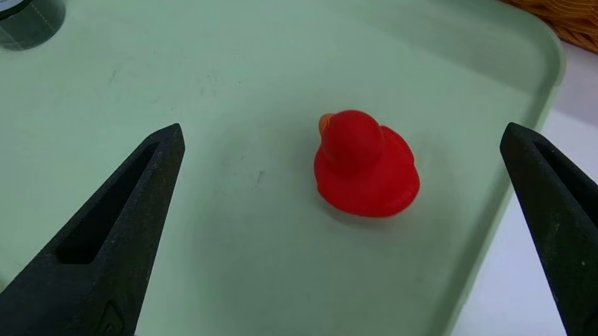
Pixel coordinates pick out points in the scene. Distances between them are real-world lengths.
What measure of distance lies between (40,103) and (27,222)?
0.238 feet

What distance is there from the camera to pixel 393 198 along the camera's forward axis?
7.14 inches

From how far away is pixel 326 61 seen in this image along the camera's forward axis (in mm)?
238

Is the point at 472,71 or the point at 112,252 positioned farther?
the point at 472,71

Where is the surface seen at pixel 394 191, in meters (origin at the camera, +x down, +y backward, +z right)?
(0.010, -0.181, 0.042)

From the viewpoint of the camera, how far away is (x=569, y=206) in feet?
0.278

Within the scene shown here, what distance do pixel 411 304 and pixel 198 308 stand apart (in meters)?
0.096

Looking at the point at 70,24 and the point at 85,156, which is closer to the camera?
the point at 85,156

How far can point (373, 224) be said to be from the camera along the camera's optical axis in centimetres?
20.1

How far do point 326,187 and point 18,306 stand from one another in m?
0.135

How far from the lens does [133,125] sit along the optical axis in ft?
0.762

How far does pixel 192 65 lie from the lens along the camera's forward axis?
9.64 inches

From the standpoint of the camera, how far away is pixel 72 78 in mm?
248

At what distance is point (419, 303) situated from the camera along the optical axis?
18.6 centimetres

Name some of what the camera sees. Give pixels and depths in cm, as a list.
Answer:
- red rubber duck (366, 168): 17.8 cm

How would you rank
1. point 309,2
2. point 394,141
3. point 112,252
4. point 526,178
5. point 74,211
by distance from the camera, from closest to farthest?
point 112,252 → point 526,178 → point 394,141 → point 74,211 → point 309,2

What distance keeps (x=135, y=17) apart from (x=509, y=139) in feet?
0.777

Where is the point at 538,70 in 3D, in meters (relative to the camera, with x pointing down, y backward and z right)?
(-0.053, -0.224, 0.132)
